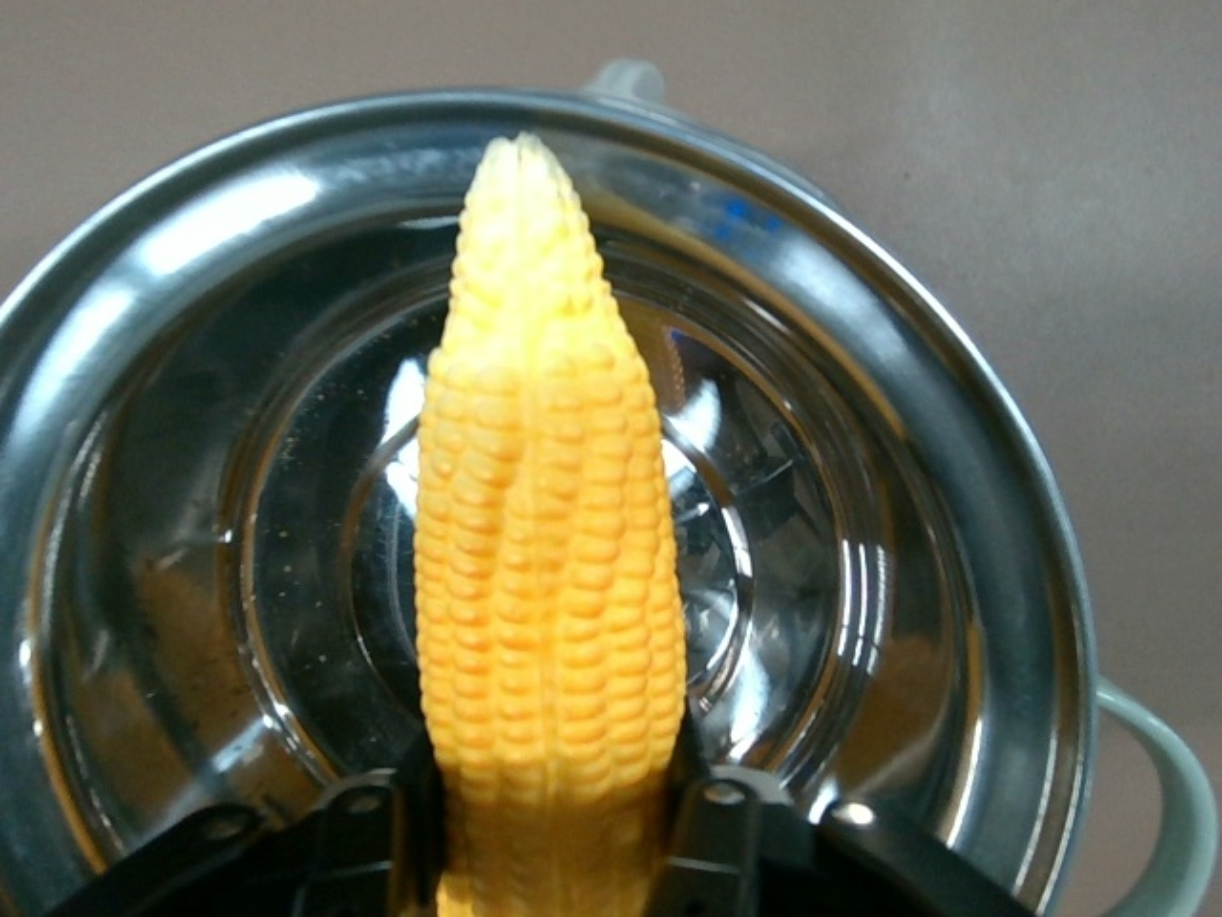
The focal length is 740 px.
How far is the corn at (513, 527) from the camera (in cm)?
12.4
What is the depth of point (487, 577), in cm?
11.7
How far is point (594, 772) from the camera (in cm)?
12.1
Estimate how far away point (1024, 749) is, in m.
0.154
